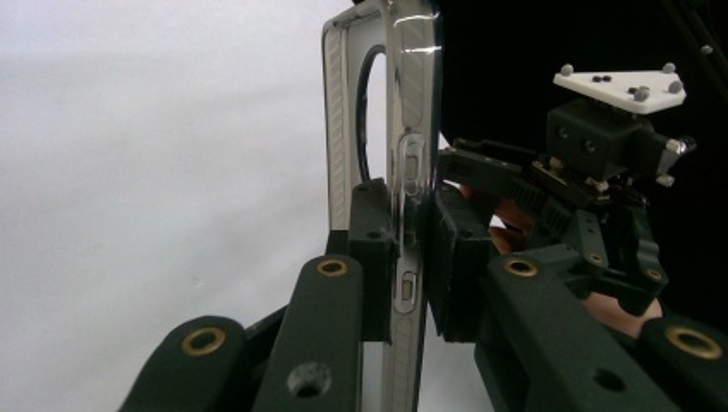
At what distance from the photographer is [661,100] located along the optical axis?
0.576 ft

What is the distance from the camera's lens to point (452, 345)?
32.9 centimetres

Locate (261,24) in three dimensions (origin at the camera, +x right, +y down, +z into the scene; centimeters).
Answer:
(-9.5, -16.8, 34.4)

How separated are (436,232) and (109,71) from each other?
0.234 meters

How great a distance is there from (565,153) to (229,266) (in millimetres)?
204

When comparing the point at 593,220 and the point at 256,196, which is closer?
the point at 593,220

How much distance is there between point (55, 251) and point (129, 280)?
33mm

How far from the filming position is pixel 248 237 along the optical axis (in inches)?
9.40

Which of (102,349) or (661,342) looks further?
(102,349)

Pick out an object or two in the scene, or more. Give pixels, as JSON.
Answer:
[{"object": "case", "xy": [392, 172]}]

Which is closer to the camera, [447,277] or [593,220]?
[447,277]

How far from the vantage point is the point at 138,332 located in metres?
0.176

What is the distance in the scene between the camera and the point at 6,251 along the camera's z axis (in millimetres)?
156

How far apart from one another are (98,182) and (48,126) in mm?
36

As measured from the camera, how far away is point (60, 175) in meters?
0.182

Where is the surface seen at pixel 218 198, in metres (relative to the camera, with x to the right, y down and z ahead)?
(-0.092, -0.005, 0.237)

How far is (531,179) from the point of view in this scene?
8.61 inches

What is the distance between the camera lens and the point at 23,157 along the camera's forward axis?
17.5cm
